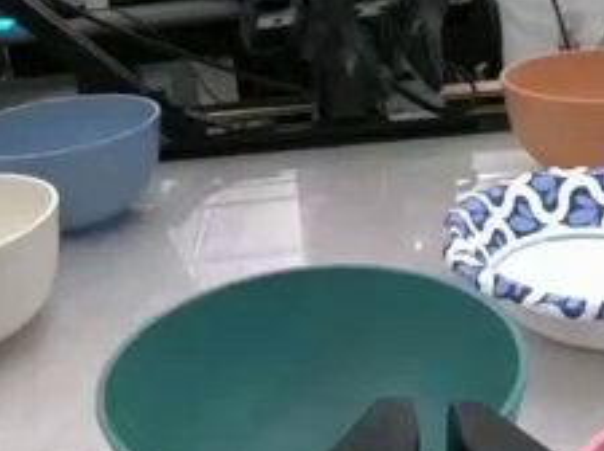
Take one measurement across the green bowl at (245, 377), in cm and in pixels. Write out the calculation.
Real size: about 13.7 cm
Opposite edges: (114, 445), (521, 361)
Size in pixels = sqrt((521 - 114)^2 + (445 - 361)^2) = 416 px
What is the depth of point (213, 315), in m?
0.356
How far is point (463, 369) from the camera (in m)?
0.328
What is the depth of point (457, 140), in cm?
74.4
